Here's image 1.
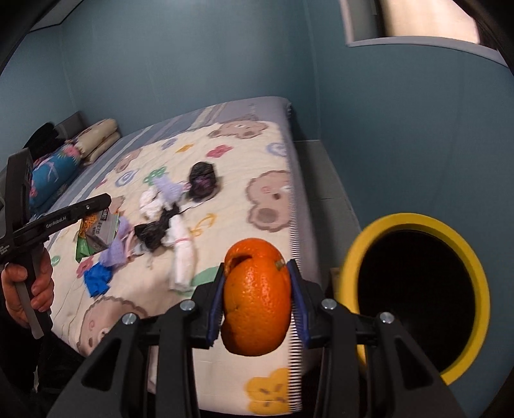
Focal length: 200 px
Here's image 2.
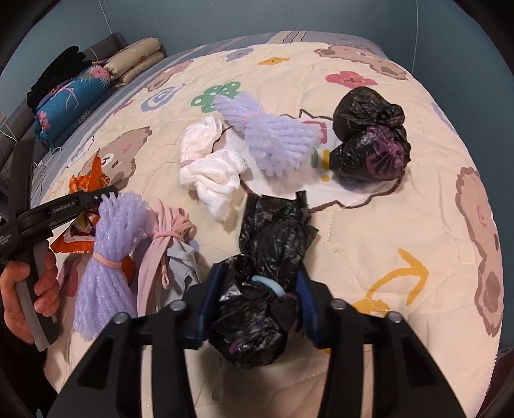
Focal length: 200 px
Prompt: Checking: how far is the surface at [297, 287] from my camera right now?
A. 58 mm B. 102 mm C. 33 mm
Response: B. 102 mm

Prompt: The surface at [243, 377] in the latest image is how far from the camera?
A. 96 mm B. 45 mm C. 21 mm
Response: A. 96 mm

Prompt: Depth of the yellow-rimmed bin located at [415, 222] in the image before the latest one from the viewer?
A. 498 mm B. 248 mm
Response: B. 248 mm

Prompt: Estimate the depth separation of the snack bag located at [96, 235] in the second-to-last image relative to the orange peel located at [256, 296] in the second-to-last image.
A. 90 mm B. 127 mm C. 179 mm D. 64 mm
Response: A. 90 mm

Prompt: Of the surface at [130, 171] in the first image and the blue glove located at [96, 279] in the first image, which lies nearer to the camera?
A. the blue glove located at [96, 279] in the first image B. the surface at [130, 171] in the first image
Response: A. the blue glove located at [96, 279] in the first image

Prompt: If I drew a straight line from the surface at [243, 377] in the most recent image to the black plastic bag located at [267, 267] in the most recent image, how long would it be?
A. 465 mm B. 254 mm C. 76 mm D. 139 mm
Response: C. 76 mm

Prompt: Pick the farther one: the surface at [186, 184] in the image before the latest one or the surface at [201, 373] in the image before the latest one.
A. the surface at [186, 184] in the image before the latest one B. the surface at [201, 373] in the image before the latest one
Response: A. the surface at [186, 184] in the image before the latest one

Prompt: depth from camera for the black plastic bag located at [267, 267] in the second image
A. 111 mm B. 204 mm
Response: A. 111 mm

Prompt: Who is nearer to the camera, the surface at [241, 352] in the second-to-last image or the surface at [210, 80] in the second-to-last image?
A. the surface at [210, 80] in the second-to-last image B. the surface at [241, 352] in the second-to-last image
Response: B. the surface at [241, 352] in the second-to-last image

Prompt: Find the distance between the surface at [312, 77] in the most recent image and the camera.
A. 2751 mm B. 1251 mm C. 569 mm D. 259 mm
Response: D. 259 mm

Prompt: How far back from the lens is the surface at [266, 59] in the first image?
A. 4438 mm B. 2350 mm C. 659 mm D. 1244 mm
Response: D. 1244 mm

